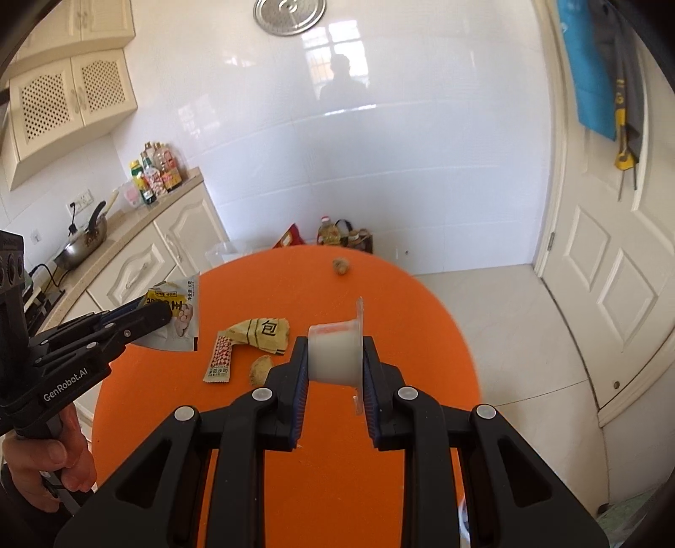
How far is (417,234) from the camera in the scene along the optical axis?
1.09 meters

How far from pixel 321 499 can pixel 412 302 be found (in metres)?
0.22

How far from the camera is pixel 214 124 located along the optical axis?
2.860ft

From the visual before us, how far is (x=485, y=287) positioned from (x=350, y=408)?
3.669ft

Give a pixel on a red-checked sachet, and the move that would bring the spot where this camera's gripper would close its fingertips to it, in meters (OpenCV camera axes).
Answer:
(220, 358), offset (-0.130, 0.059, 0.147)

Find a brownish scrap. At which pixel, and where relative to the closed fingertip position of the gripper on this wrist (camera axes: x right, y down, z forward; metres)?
(260,368), offset (-0.070, 0.054, 0.113)

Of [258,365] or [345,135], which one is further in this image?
[345,135]

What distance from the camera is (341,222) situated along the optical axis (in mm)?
1105

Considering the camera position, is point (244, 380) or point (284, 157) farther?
point (284, 157)

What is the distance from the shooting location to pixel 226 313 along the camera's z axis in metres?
0.34

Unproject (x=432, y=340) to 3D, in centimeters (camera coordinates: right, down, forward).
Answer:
(10.1, 6.2, 23.8)

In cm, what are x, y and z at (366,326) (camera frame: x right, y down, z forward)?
(3.9, 5.2, 27.4)

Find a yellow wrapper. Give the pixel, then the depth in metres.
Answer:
(262, 333), 0.274 metres

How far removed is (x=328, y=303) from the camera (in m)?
0.31

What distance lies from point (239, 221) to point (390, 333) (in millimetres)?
1086

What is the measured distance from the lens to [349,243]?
3.514ft

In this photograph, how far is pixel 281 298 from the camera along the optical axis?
342 mm

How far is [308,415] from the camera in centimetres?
20.7

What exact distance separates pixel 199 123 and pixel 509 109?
1258 millimetres

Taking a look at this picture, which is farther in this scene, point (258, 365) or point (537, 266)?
point (537, 266)

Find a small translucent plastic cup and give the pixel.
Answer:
(333, 354)
